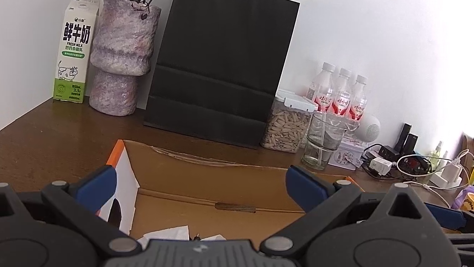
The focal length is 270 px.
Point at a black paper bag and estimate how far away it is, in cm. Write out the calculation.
Position in the image: (226, 40)
Opposite edges: (161, 46), (279, 78)
Size in the image = sqrt((279 - 161)^2 + (78 - 46)^2) = 122 px
Actual size: about 24.8 cm
Distance = focal length * actual size / size in the image = 270 * 24.8 / 122 = 54.9 cm
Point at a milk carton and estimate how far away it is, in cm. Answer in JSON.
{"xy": [82, 13], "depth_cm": 50.0}
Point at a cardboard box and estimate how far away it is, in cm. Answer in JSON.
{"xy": [163, 188], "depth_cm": 32.3}
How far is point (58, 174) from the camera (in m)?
0.31
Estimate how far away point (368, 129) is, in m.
0.64
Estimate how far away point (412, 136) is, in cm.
67.0
